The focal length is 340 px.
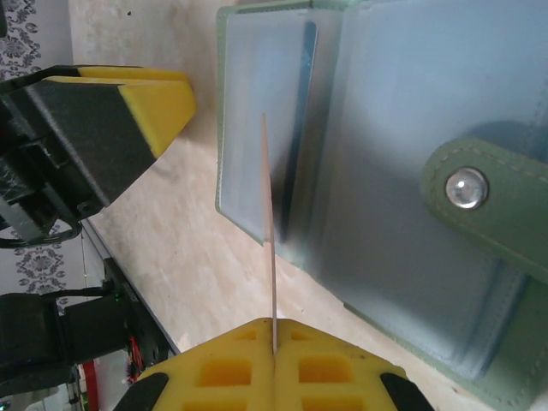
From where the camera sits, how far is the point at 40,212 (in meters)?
0.159

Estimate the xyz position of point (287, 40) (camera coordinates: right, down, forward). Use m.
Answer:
(0.005, -0.063, 0.126)

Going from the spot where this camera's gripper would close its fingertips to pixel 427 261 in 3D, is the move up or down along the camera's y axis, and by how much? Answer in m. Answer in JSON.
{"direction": "up", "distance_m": 0.021}

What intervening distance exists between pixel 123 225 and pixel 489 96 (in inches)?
14.88

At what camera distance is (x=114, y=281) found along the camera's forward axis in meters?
0.414

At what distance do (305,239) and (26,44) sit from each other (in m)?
0.579

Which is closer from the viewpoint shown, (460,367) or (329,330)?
(460,367)

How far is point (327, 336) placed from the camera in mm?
78

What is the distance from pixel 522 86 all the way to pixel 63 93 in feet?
0.524

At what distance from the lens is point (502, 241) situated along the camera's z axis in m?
0.072

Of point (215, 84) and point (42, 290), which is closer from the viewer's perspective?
point (215, 84)

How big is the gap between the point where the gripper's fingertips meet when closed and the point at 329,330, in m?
0.056

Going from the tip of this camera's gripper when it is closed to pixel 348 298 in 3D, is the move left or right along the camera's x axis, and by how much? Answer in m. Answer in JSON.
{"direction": "right", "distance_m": 0.026}

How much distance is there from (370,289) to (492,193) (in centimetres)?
5.3

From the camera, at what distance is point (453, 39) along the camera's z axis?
83mm

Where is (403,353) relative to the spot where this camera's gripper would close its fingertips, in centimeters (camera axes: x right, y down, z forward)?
(4.4, 1.4, 2.1)

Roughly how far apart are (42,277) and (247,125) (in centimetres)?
62.9

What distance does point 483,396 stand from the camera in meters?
0.094

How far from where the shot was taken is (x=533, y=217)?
67mm

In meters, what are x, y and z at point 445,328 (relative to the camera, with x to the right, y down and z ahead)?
(0.049, 0.034, 0.094)

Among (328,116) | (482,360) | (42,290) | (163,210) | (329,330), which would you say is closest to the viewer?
(482,360)

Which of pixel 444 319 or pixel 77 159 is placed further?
pixel 77 159

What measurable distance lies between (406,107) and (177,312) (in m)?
0.248

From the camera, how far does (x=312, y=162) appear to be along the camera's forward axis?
0.125 m

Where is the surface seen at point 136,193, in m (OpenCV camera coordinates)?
(-0.134, -0.015, 0.328)

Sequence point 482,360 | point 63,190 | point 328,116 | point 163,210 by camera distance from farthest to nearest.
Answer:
point 163,210 > point 63,190 > point 328,116 > point 482,360

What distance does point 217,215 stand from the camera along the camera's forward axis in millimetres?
206
